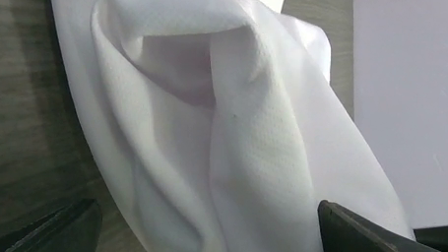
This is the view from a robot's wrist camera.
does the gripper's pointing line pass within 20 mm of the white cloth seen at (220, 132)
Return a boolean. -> false
